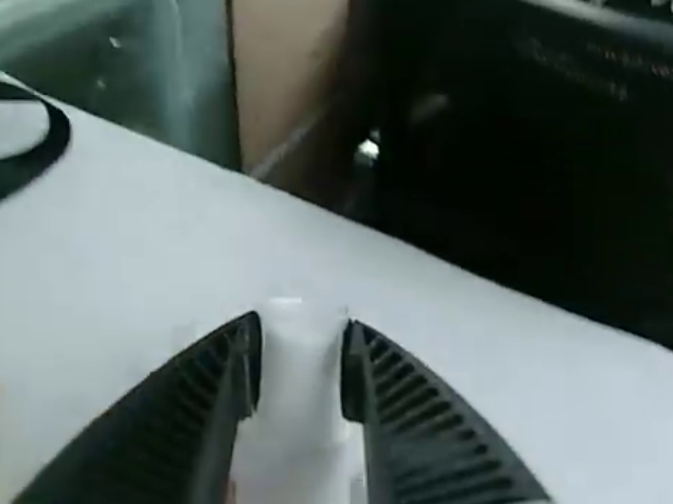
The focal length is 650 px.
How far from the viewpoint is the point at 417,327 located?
0.520m

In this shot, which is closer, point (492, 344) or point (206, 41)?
point (492, 344)

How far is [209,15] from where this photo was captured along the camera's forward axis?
108.9cm

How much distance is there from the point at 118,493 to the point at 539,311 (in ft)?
1.624

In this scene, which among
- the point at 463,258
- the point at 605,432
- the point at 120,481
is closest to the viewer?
the point at 120,481

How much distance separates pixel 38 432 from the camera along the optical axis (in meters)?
0.436

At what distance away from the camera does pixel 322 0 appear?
124.0 centimetres

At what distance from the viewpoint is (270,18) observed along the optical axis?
112.8 centimetres

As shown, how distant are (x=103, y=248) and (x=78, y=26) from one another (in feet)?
1.538

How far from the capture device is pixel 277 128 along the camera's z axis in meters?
1.304

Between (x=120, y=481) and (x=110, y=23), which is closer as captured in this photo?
(x=120, y=481)

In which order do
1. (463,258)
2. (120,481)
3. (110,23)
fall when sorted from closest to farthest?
(120,481)
(463,258)
(110,23)

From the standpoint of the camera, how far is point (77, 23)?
0.874 metres

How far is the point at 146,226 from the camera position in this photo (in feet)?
1.928

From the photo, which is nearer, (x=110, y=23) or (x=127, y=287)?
(x=127, y=287)

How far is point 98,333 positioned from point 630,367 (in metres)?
0.402

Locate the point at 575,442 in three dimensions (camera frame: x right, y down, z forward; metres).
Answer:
(0.161, 0.128, 0.459)

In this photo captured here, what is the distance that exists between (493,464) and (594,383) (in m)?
0.439

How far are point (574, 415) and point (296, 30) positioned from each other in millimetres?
938

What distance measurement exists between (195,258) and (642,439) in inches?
14.34

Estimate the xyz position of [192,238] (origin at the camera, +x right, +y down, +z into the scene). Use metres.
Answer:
(-0.129, -0.012, 0.579)

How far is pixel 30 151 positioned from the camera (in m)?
0.621

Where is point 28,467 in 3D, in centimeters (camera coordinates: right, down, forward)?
(-19.8, 13.8, 41.9)
